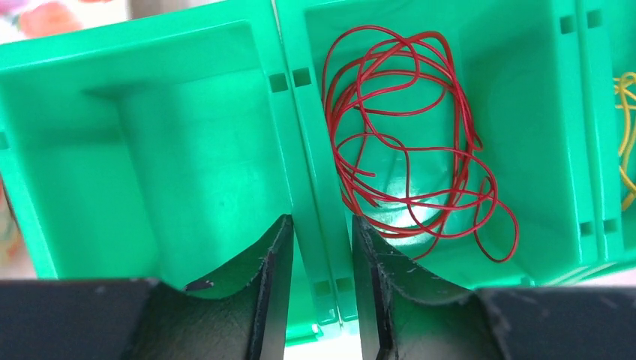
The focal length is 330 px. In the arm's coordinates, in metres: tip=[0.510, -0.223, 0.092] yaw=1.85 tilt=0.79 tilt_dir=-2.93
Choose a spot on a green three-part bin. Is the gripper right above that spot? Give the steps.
Green three-part bin: at (166, 145)
Spot straight below the gripper: (323, 222)
Gap right in the image ≈ -0.094 m
Gap up in the image ≈ 0.036 m
Image right, in the arm's axes = (cos(yaw), sin(yaw)) = (cos(1.85), sin(1.85)) = (-0.276, 0.961)
Image up, in the arm's axes = (-sin(yaw), cos(yaw)) = (-0.961, -0.276)
Move = gap right · image right + gap up · image up = -0.094 · (-0.276, 0.961) + 0.036 · (-0.961, -0.276) = (-0.009, -0.100) m
Target = tip + move = (0.510, -0.223) + (-0.009, -0.100) = (0.501, -0.323) m
Length of the move = √((-0.009)² + (-0.100)²) = 0.100 m
Lined up (within 0.02 m)? 0.100 ≥ 0.02, so no
